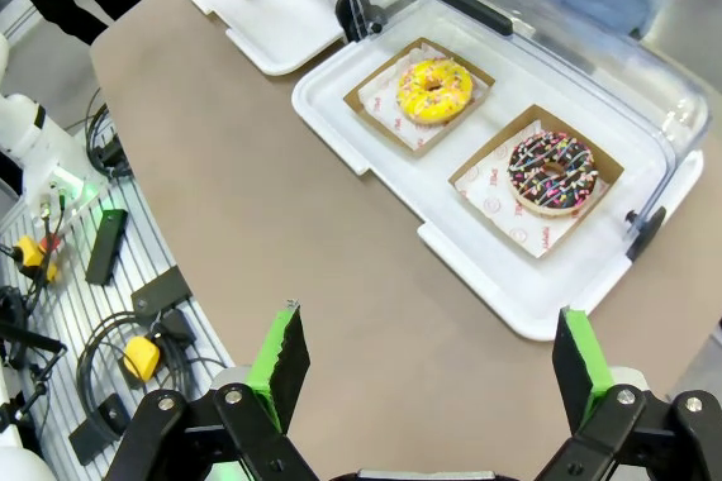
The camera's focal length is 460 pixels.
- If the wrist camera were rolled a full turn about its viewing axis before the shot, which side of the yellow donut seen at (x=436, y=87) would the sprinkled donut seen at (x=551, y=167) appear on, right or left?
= right
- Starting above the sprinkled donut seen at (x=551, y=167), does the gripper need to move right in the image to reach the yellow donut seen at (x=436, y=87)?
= no
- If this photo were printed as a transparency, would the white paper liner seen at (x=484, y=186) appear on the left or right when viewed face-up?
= right
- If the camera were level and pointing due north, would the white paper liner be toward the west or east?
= east
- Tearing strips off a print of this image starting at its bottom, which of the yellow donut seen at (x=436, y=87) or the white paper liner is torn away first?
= the white paper liner
